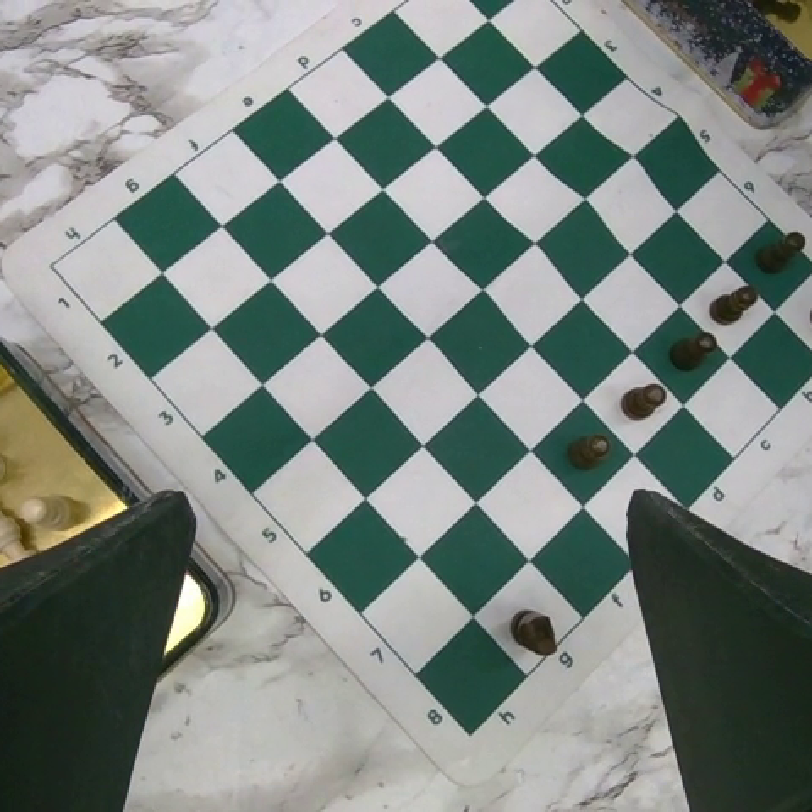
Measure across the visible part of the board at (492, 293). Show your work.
Real span ≈ 32.5 cm
Endpoints: (227, 534), (691, 113)
Span in pixels = √((691 - 227)² + (534 - 113)²) = 627 px
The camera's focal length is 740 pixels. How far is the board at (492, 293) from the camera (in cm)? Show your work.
Distance = focal length · real span / span in pixels = 740 · 32.5 / 627 = 38.4 cm
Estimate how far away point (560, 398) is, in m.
0.363
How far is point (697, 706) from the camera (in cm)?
11.1
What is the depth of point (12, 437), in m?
0.332
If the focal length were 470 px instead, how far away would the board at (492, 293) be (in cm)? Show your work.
Distance = focal length · real span / span in pixels = 470 · 32.5 / 627 = 24.4 cm
